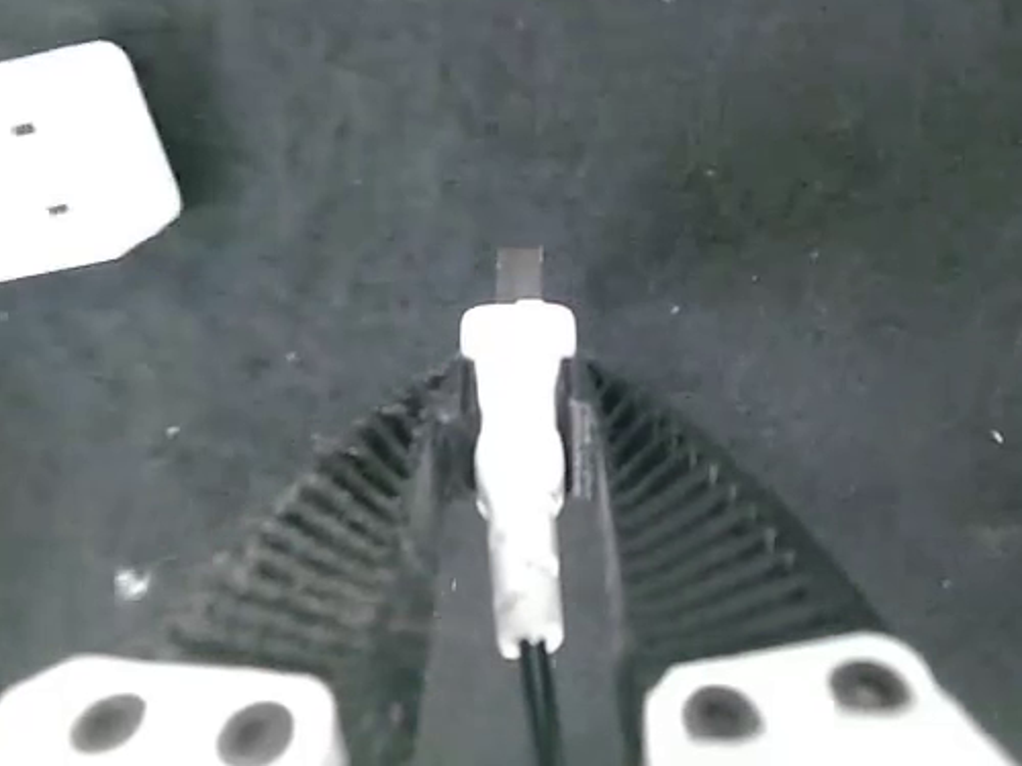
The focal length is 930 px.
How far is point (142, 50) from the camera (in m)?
0.14
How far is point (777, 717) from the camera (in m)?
0.07
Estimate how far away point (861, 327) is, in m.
0.16
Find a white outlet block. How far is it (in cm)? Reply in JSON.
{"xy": [43, 164], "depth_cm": 13.3}
